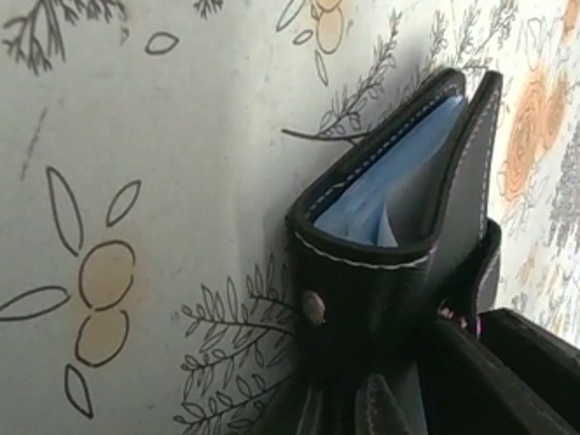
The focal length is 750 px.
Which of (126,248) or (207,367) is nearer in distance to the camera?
(126,248)

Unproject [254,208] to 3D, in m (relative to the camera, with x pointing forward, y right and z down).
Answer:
(0.119, -0.005, -0.001)

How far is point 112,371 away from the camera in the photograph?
0.321 ft

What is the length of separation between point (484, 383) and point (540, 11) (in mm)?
144

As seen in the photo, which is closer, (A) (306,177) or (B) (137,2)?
(B) (137,2)

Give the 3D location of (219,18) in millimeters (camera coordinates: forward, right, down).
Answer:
(101, -9, -26)

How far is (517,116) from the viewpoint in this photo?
24.3 centimetres

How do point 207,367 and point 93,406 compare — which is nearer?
point 93,406

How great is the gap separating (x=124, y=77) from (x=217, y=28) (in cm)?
1.8

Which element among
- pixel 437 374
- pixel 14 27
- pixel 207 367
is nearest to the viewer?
pixel 14 27

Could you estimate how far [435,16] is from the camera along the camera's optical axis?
164 millimetres

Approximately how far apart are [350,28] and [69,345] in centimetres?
7.3

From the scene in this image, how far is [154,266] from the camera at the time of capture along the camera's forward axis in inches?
3.96

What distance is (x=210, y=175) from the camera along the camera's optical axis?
0.107m

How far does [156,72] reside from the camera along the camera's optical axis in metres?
0.093

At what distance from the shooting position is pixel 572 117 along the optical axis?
1.050 ft

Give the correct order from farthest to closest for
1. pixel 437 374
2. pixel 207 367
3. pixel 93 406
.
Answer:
pixel 437 374
pixel 207 367
pixel 93 406

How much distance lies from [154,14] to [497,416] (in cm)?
9.2

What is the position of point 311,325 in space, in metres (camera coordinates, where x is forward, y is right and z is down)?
(0.129, 0.004, 0.019)

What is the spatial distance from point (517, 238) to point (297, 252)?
183 millimetres

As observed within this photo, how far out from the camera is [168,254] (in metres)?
0.103

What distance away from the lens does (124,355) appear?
0.099 metres
